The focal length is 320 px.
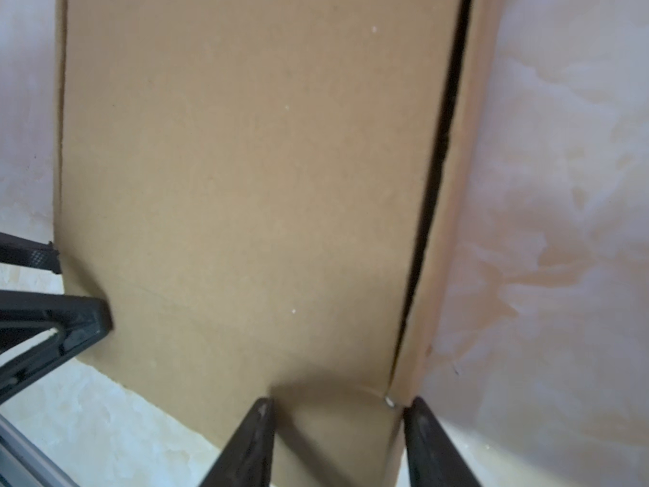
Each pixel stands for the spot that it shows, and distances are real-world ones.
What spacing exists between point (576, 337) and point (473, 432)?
0.156ft

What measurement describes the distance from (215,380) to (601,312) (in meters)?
0.129

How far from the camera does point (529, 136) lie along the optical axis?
0.104 meters

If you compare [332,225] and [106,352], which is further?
[106,352]

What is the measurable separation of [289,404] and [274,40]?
0.103 m

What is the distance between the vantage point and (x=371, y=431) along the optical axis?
97mm

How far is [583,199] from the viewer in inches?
3.89

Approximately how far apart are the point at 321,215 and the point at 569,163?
0.082 m

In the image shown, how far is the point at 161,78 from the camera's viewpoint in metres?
0.108

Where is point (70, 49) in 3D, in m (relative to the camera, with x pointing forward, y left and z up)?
(0.126, 0.098, 0.070)

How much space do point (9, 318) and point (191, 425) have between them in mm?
71

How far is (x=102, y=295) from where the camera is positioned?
0.137m

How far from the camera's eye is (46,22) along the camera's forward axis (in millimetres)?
230

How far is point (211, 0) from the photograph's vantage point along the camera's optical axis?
9.7 centimetres

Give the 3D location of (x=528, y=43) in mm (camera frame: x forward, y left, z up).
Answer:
(102, -68, 62)

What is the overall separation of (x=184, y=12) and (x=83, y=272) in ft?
0.346

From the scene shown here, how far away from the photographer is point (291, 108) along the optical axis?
8.9 cm

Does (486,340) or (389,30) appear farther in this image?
(486,340)

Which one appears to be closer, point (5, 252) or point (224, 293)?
point (224, 293)

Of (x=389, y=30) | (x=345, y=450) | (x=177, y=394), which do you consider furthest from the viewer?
(x=177, y=394)

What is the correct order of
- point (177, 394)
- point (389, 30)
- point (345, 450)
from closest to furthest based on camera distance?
1. point (389, 30)
2. point (345, 450)
3. point (177, 394)

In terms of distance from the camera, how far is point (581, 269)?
0.328 feet

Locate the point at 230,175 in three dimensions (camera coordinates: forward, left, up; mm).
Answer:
(100, 29, 20)
